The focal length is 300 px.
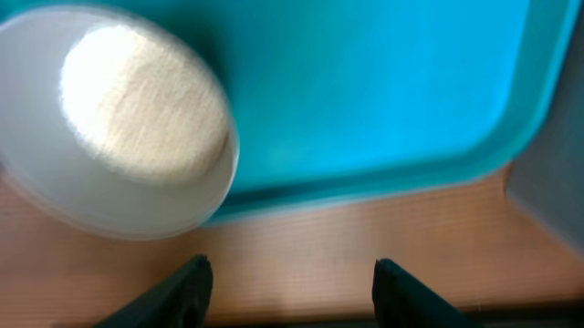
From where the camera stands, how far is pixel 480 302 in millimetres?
313

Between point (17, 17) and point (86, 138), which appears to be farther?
point (86, 138)

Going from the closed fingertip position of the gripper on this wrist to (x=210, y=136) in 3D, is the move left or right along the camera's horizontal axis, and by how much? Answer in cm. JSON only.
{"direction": "left", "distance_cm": 5.0}

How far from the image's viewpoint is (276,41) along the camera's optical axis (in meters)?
0.167

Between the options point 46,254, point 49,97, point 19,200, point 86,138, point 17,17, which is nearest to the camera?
point 17,17

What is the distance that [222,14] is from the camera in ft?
0.520

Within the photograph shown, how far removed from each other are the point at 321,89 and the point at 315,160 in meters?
0.051

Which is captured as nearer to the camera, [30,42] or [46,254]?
[30,42]

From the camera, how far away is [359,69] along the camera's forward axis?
0.177 m

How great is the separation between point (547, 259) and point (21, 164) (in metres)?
0.416

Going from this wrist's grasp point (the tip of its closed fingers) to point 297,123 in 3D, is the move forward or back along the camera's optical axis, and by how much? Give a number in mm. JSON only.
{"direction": "forward", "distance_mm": 99}

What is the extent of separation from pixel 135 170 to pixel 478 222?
0.900 feet

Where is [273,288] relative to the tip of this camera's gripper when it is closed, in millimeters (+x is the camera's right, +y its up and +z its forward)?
(-19, -87, 193)

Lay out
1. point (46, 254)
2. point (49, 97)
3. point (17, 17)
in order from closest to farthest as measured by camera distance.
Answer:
point (17, 17) → point (49, 97) → point (46, 254)

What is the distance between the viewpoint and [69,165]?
6.87 inches

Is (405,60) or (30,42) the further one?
(405,60)

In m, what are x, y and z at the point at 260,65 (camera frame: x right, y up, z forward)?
(-0.019, 0.059, 0.174)

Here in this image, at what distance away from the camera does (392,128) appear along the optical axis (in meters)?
0.198

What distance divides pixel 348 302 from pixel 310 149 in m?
0.188

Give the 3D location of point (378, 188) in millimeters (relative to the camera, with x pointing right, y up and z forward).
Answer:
(60, -16, 211)

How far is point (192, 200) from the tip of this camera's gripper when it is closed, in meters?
0.112

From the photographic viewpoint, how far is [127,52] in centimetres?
15.7

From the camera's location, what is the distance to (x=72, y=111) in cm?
17.4

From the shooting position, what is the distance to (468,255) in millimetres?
274

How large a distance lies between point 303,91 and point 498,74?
0.395ft

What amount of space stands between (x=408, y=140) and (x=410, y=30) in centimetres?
7.1

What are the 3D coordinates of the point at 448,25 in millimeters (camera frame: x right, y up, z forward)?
(87, 79, 165)
